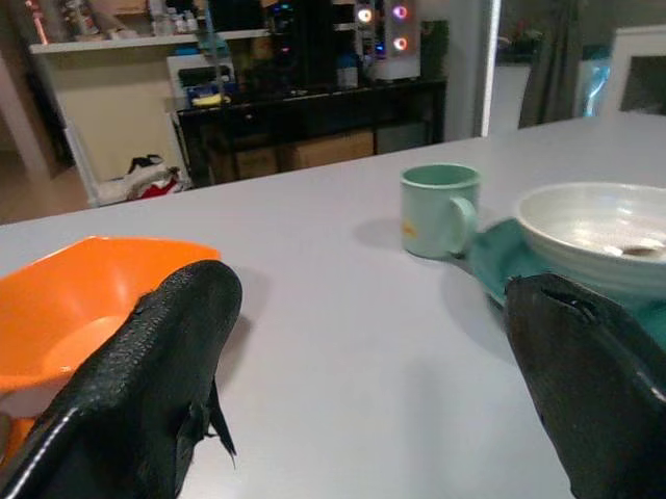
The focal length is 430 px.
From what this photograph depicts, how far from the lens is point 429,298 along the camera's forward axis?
1.225 ft

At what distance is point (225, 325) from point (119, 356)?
0.031 metres

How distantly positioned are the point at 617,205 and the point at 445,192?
144mm

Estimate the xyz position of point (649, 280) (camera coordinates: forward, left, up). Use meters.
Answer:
(0.261, -0.194, -0.018)

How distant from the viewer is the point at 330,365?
31.1 cm

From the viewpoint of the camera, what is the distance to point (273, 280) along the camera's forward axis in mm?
425

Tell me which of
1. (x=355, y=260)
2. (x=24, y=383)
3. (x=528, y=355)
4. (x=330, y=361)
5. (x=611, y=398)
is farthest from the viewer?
(x=355, y=260)

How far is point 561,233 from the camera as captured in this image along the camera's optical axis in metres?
0.367

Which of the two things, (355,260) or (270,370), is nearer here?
(270,370)

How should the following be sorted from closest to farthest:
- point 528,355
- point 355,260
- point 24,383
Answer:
point 528,355, point 24,383, point 355,260

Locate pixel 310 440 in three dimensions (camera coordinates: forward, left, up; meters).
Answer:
(0.256, 0.015, -0.114)

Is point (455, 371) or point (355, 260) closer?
point (455, 371)

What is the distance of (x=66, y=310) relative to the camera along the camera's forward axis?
0.353 meters

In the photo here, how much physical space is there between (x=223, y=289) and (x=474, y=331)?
0.278 m

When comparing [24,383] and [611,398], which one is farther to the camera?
[24,383]

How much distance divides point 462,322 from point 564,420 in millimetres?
270

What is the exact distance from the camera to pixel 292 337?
344 mm

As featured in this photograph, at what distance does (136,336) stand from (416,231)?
36.5 centimetres

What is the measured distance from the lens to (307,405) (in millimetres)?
280

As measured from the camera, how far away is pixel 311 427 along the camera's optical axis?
0.867 ft

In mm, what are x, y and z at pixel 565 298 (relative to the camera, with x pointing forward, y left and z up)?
(79, -43, -9)

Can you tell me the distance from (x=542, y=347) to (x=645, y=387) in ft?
0.083

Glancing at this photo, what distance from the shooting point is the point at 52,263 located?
1.165 ft
